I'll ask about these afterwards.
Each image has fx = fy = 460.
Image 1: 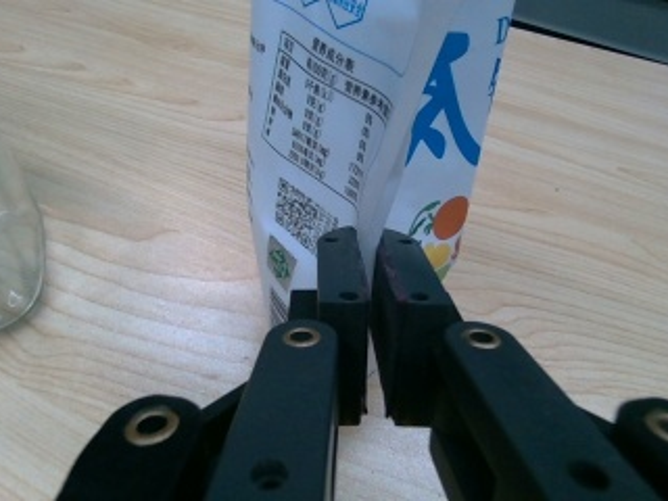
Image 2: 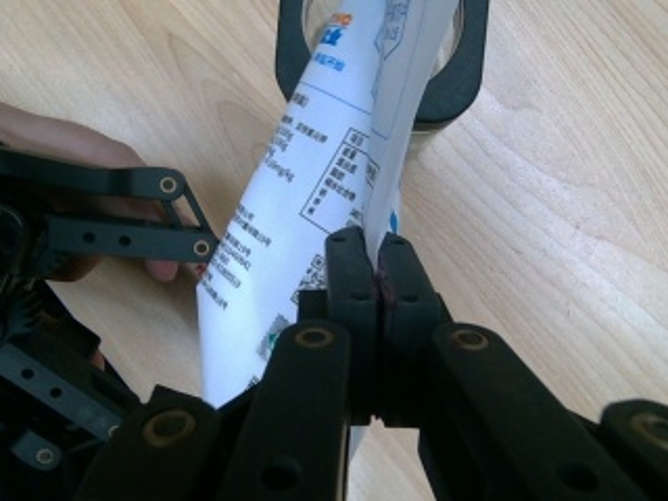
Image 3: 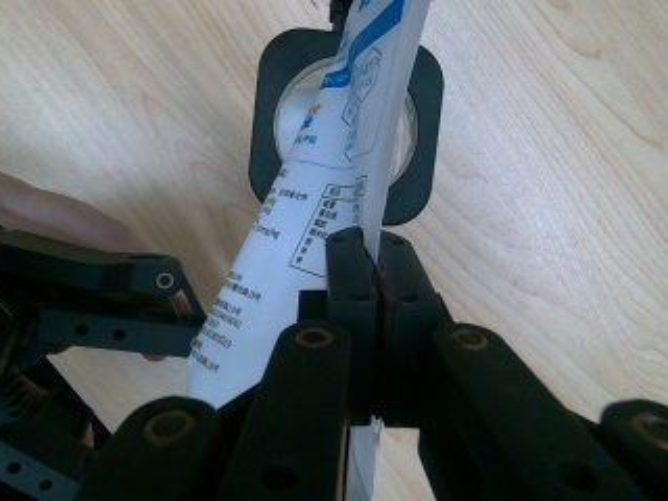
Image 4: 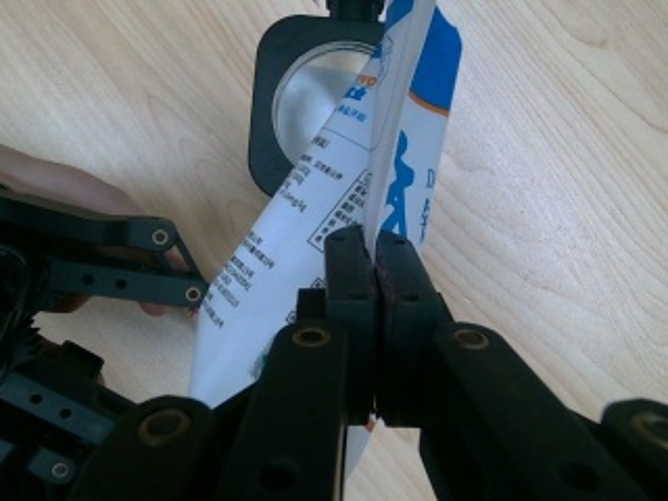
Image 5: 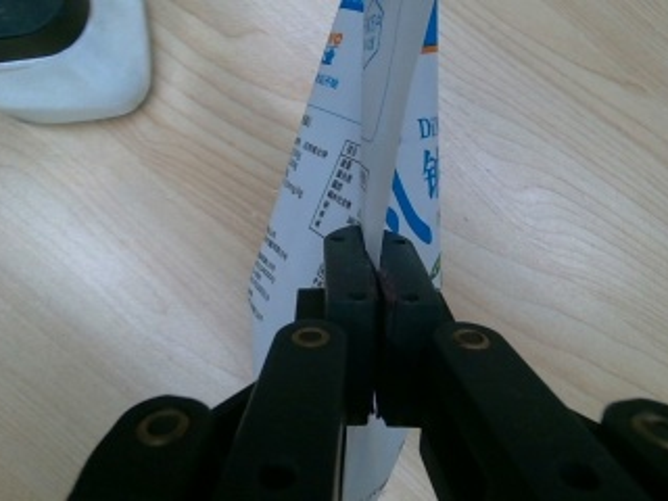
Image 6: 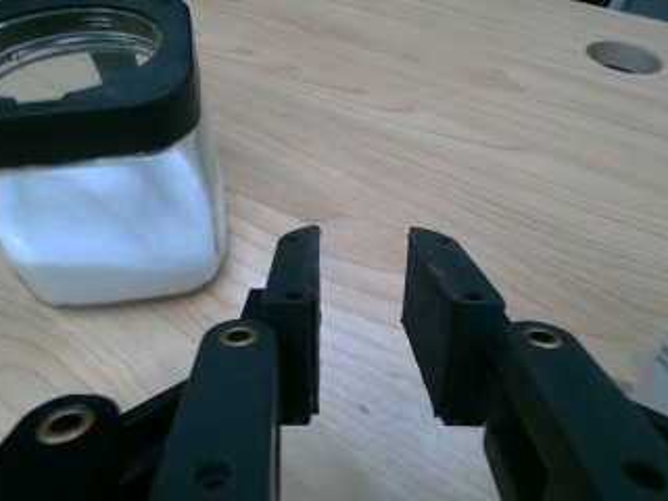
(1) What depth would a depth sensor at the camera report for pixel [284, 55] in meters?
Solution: 0.300 metres
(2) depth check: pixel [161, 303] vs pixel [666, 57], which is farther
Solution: pixel [666, 57]
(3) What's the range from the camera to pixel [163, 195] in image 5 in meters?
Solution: 0.211 metres
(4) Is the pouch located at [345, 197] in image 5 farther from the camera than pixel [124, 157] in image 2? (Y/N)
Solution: N
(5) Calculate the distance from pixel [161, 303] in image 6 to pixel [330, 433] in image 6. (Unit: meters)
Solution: 0.078 metres
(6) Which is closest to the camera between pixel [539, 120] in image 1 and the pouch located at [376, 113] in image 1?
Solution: the pouch located at [376, 113] in image 1
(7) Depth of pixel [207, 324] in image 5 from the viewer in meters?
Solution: 0.212 metres
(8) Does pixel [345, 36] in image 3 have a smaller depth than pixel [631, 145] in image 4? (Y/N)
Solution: Y
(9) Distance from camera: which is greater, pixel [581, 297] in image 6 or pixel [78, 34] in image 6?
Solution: pixel [581, 297] in image 6
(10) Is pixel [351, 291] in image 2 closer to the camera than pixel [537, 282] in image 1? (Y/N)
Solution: Y
